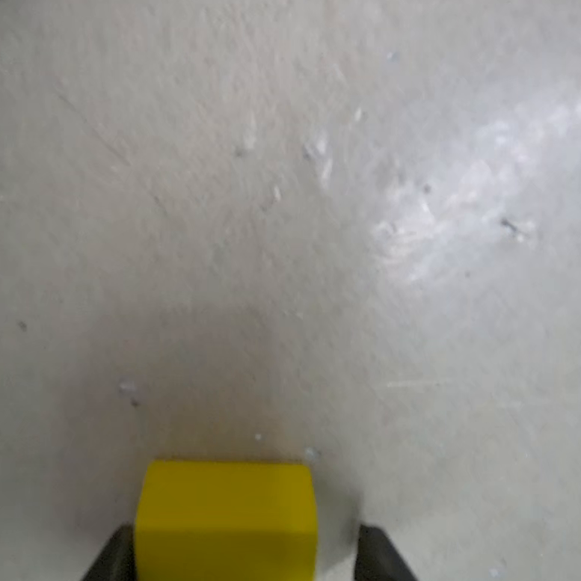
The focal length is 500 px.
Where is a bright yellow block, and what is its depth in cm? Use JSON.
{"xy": [226, 522], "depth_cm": 8.3}
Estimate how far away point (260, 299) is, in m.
0.086
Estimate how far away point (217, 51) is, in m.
0.074
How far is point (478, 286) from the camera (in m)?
0.086
